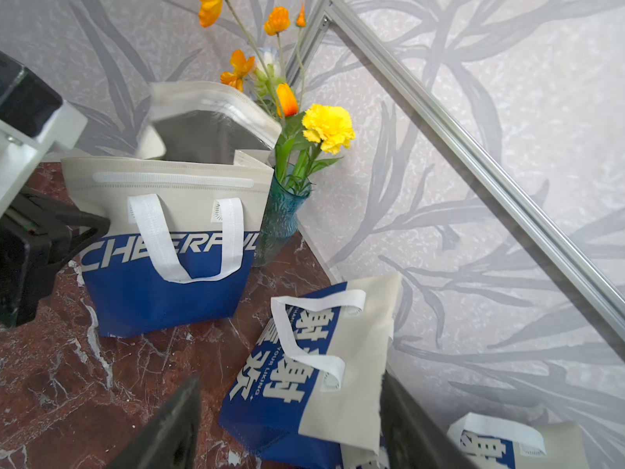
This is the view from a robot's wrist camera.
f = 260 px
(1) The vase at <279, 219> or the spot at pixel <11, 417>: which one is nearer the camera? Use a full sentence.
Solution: Out of the vase at <279, 219> and the spot at pixel <11, 417>, closest to the camera is the spot at pixel <11, 417>.
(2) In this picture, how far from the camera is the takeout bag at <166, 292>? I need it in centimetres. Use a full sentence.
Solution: In this image, the depth of the takeout bag at <166, 292> is roughly 32.1 centimetres.
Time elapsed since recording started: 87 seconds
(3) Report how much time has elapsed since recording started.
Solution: 87 seconds have elapsed since recording started.
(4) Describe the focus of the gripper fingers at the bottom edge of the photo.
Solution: Blurry, out of focus
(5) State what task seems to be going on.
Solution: Handling or packing carry bags
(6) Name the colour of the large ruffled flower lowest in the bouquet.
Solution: Yellow
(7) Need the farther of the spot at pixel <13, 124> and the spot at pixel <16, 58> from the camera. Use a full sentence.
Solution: Of the spot at pixel <13, 124> and the spot at pixel <16, 58>, the more remote from the camera is the spot at pixel <16, 58>.
